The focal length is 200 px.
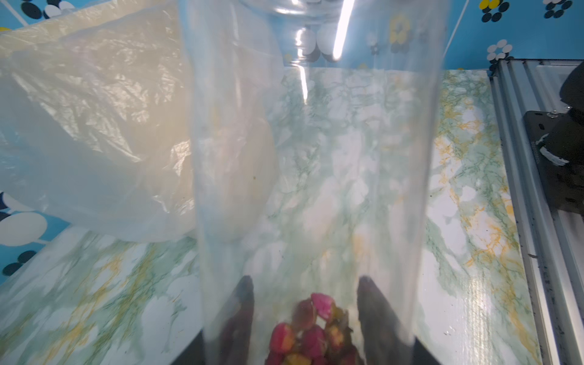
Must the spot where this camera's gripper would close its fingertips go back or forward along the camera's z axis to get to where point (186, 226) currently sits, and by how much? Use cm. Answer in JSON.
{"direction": "forward", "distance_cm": 6.9}

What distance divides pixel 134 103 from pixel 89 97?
0.019 m

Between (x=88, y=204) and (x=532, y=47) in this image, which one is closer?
(x=88, y=204)

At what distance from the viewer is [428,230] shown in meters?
0.284

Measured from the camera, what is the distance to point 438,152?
0.367 metres

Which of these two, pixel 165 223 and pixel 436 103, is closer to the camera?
pixel 165 223

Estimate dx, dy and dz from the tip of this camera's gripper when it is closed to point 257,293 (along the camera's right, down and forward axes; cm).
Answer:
(-5.9, 10.3, 17.8)

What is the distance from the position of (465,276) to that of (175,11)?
37.1 cm

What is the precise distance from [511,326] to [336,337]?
9.99 inches

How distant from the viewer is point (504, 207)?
0.939 feet

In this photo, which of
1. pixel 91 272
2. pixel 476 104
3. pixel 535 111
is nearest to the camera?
pixel 91 272

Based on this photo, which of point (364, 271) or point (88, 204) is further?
point (364, 271)

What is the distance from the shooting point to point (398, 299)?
0.793 feet

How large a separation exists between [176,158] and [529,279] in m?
0.378

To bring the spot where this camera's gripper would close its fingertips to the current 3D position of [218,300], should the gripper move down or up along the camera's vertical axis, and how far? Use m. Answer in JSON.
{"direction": "down", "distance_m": 0.108}

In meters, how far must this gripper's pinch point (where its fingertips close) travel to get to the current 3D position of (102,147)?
0.134

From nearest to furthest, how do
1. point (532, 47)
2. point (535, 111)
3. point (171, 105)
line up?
point (171, 105) < point (535, 111) < point (532, 47)

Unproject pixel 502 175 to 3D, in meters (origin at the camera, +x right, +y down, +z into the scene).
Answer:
(0.313, 0.007, 0.318)

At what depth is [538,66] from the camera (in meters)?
0.480

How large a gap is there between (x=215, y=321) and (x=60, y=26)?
1.159ft

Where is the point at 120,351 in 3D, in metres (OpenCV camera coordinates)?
(-0.220, 0.204, 0.248)

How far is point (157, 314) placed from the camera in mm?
268

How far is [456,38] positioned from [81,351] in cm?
90.8

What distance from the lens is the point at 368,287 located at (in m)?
0.259

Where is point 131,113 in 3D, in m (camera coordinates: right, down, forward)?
(-0.102, -0.032, 0.122)

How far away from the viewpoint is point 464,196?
30.7 centimetres

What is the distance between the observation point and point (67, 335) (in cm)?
26.9
